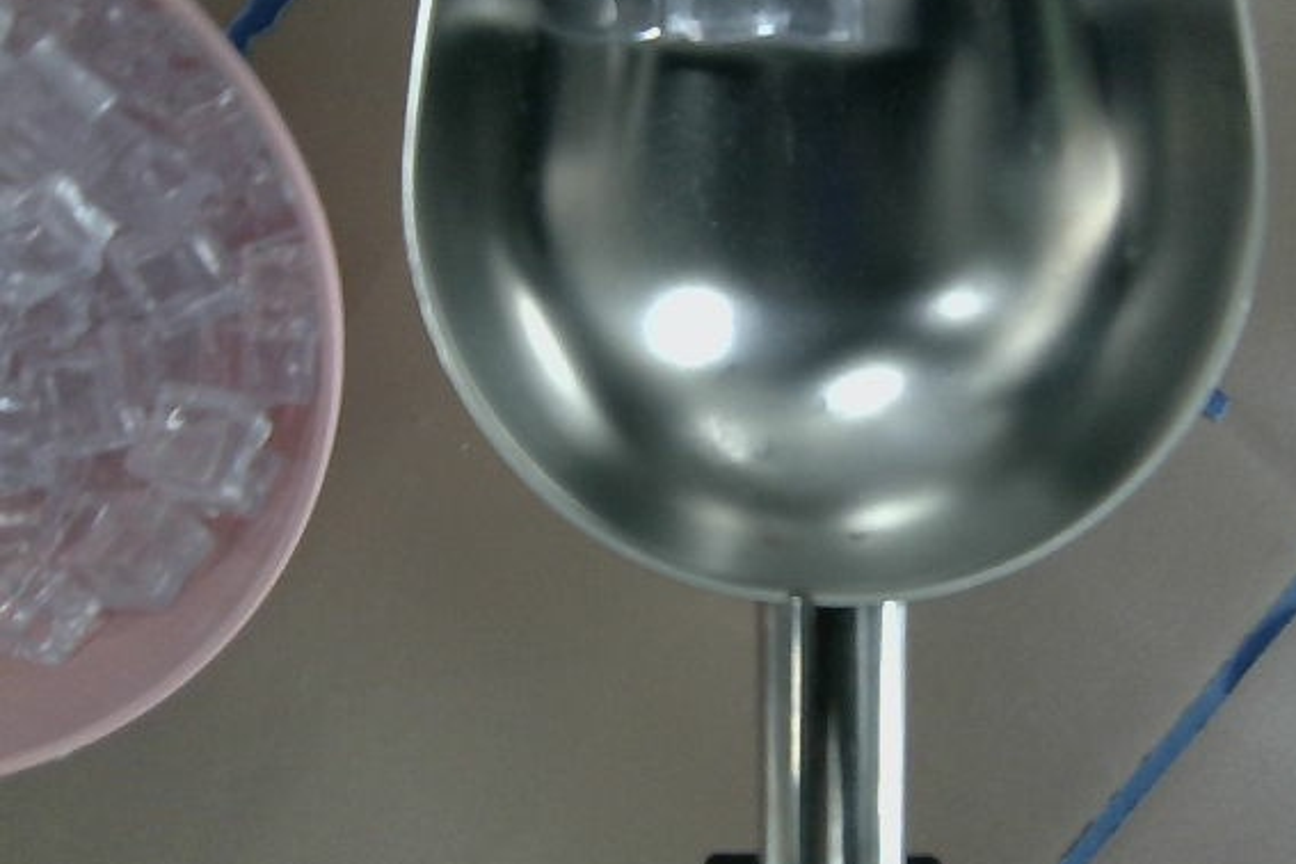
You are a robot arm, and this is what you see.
width across the ice at 206,435 ... 2.8cm
line length the scoop at 835,270 to the ice at 206,435 ... 18.5cm
